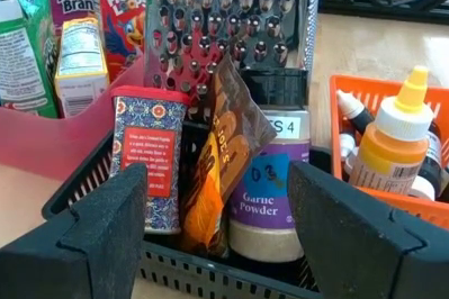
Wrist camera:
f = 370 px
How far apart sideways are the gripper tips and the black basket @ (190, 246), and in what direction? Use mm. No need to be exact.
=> 6 millimetres left.
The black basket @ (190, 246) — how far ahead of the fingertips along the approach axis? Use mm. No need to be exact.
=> 65 millimetres.
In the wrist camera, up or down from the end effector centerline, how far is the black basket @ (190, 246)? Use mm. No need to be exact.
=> 83 millimetres down.
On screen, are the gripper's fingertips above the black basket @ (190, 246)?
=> Yes.
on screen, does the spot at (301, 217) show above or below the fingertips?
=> Below.
